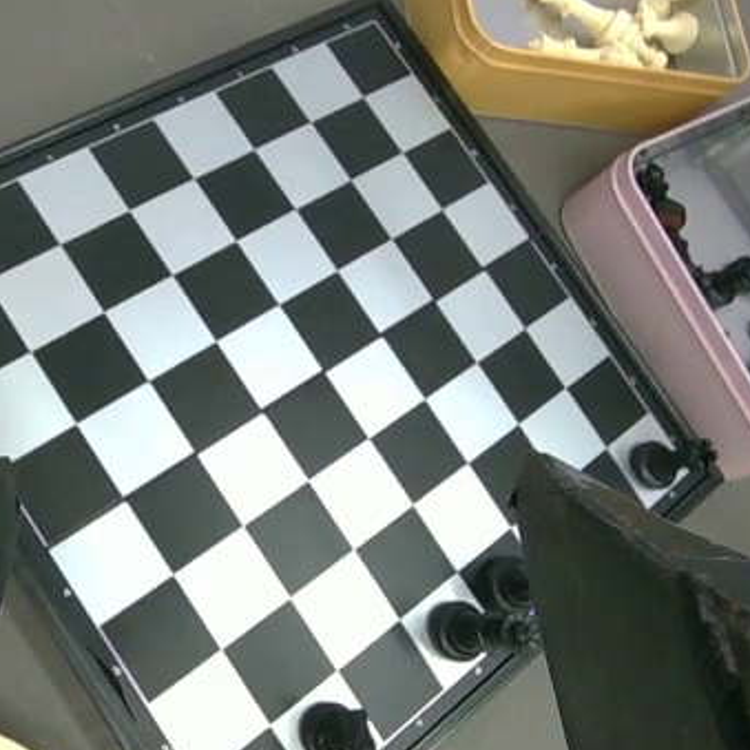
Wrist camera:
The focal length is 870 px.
[request] fingertips to the black pawn located at (337, 737) under 37 centimeters? (Y/N)
[reply] Y.
[request] How big is the gap between the gripper tips and the board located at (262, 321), in cm? Leave out the unit.
[reply] 24.5
